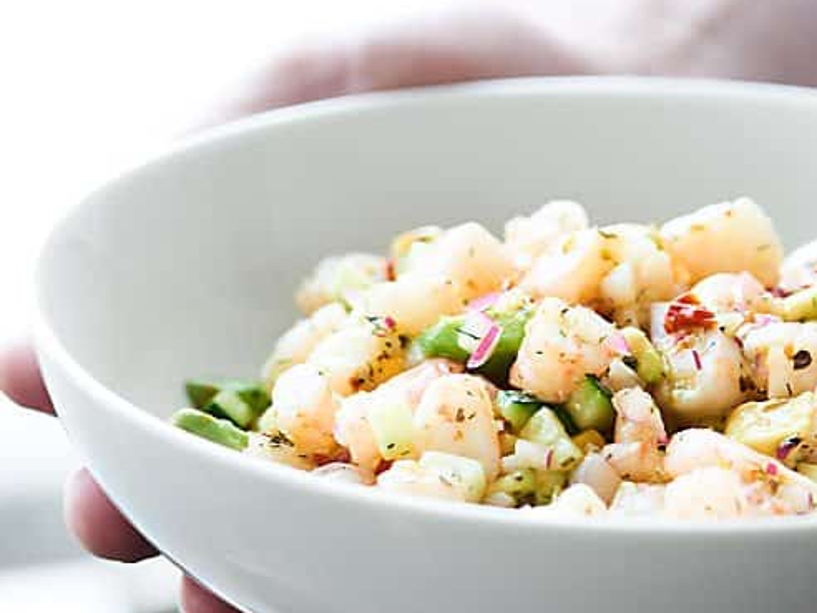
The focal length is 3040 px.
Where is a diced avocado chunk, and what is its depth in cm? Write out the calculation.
Position in the image: (465, 343)
Edges: (415, 343), (522, 343)
Size in the image = 522 - 415 = 107 px
Physical size ≈ 2.1 cm
Depth = focal length · physical size / size in the image = 3040 · 2.1 / 107 = 59.7 cm
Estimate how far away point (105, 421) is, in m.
0.551
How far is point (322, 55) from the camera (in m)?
0.735
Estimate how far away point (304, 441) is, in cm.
59.1
